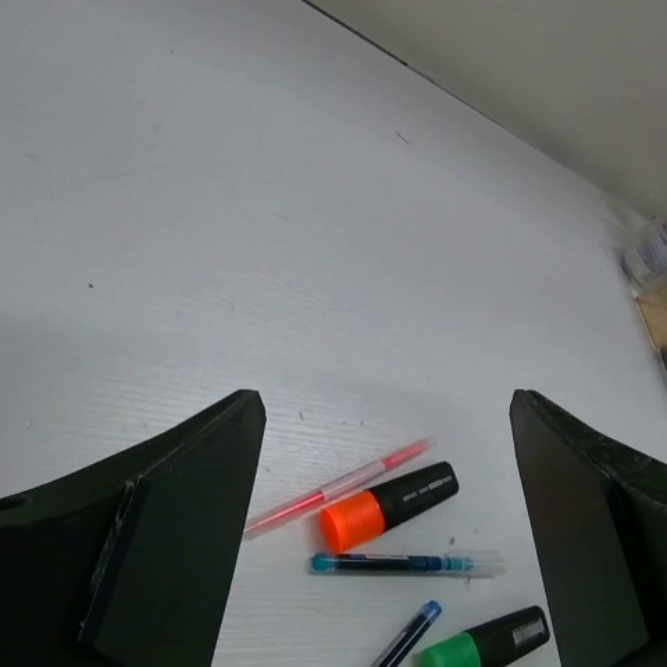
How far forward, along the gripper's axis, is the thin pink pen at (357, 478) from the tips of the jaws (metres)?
The axial distance from the jaws to the thin pink pen at (357, 478) is 0.059 m.
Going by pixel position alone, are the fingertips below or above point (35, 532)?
The fingertips appear above point (35, 532) in the picture.
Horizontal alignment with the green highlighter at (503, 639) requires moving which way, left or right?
To bring the tool in line with the green highlighter at (503, 639), nudge it right.
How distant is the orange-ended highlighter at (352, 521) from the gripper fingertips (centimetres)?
The gap between the jaw tips and the orange-ended highlighter at (352, 521) is about 17.1 cm.
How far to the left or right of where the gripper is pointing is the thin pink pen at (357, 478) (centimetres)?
The lateral offset of the thin pink pen at (357, 478) from the gripper fingertips is 2.3 cm left.
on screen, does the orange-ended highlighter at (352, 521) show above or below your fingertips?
The orange-ended highlighter at (352, 521) appears below the fingertips in the shot.
